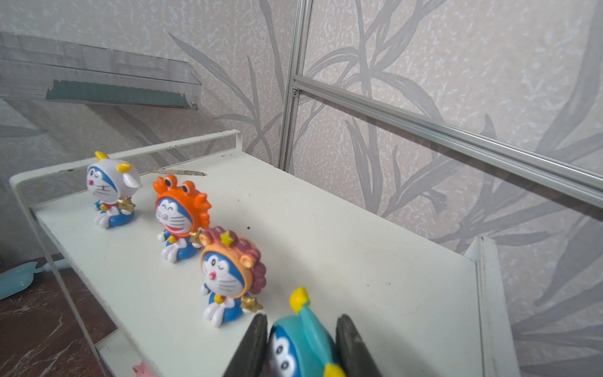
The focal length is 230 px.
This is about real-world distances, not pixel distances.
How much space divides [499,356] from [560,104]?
0.374 meters

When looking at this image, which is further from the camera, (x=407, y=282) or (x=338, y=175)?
(x=338, y=175)

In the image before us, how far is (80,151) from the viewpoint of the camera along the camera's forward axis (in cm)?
51.9

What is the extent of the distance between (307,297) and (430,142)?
0.456 m

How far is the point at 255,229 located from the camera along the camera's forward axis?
0.608ft

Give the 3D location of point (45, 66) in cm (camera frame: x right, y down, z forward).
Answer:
(-45.1, -20.2, 40.4)

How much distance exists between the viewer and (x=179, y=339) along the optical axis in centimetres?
11.0

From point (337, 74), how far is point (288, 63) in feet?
0.614

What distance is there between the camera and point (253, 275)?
10.8cm

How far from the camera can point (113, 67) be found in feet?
1.594

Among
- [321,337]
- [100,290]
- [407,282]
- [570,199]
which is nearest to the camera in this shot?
[321,337]

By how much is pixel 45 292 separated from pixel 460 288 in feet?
2.262

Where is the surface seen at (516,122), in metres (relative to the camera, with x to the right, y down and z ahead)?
(0.321, -0.092, 0.351)

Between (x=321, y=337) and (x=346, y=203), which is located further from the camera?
(x=346, y=203)

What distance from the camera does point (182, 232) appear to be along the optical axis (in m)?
0.140

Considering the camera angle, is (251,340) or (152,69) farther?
(152,69)

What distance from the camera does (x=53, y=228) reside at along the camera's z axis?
0.151 m

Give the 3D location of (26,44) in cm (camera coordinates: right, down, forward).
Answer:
(-48.4, -23.9, 40.4)

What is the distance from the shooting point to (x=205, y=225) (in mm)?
141

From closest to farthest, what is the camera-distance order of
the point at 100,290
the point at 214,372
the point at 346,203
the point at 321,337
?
the point at 321,337 → the point at 214,372 → the point at 100,290 → the point at 346,203

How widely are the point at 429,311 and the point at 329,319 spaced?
0.220 ft

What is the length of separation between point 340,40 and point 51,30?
58.2 centimetres

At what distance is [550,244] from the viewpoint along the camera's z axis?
13.41 inches
